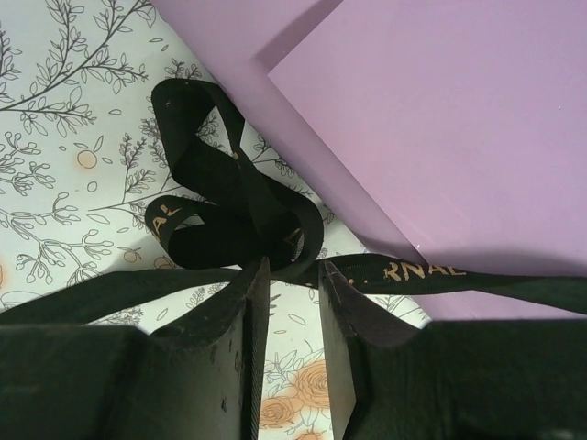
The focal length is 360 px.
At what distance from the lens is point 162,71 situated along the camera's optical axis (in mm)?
159

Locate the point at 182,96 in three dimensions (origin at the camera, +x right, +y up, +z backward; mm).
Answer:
(-47, 54, -156)

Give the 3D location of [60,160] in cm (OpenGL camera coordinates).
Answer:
(-11.1, 2.9, -17.2)

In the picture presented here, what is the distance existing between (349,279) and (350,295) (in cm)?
6.6

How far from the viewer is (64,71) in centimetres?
15.7

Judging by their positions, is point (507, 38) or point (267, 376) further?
point (267, 376)

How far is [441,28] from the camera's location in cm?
12.1

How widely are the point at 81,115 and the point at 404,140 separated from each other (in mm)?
144

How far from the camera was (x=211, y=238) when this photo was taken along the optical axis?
18.2cm

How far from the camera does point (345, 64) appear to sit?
4.85 inches

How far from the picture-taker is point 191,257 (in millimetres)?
178

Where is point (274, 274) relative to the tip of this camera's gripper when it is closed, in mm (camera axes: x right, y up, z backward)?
(-9, -7, -24)

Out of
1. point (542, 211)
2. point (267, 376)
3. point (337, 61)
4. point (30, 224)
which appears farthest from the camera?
point (267, 376)

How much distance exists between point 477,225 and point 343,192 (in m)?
0.061

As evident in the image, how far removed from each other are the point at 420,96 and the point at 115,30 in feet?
0.424

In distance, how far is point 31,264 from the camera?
193mm

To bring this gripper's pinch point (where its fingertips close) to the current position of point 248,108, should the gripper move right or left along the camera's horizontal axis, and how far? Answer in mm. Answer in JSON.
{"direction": "left", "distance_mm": 18}

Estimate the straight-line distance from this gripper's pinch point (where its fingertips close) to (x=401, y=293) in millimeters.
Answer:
57

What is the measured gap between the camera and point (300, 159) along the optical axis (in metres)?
0.153

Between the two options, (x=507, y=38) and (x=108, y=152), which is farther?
(x=108, y=152)

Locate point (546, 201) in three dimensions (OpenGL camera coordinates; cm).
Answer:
(11.1, 0.8, -15.5)

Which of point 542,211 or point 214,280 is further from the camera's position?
point 214,280

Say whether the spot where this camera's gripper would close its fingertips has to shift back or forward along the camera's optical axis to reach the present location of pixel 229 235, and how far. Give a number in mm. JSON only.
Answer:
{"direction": "forward", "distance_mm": 32}

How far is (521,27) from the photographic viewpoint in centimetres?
12.4

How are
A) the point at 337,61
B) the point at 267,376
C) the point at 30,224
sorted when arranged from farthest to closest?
the point at 267,376 > the point at 30,224 > the point at 337,61

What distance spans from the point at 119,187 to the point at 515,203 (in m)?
0.184

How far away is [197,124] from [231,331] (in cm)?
11.8
